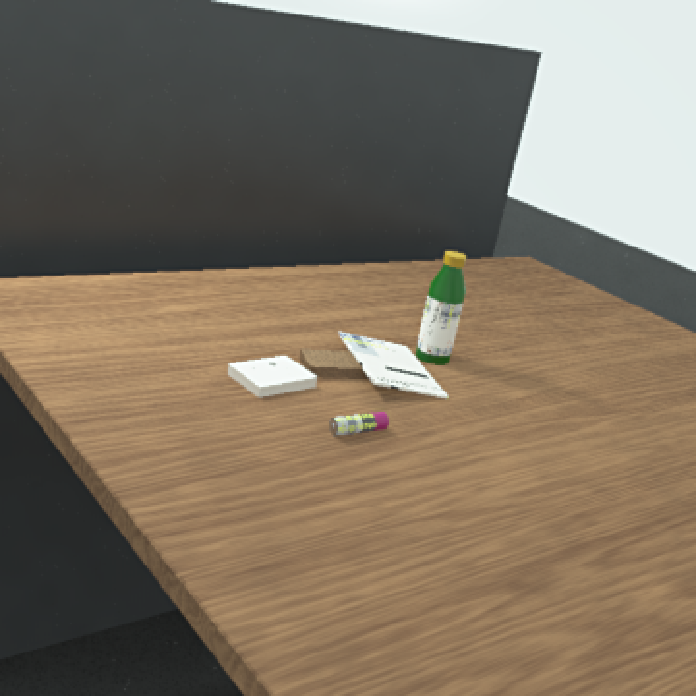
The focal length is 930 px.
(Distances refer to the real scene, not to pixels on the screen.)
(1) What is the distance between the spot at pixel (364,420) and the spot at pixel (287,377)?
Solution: 5 inches
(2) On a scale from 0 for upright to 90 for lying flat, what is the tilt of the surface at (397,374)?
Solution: 81 deg
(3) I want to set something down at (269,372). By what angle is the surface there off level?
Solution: 0 deg
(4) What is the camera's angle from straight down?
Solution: 68 deg
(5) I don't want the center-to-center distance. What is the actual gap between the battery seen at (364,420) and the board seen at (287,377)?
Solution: 4 inches
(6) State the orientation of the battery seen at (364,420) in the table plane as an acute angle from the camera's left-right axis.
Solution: 32 deg
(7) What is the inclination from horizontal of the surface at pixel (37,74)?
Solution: 90 deg
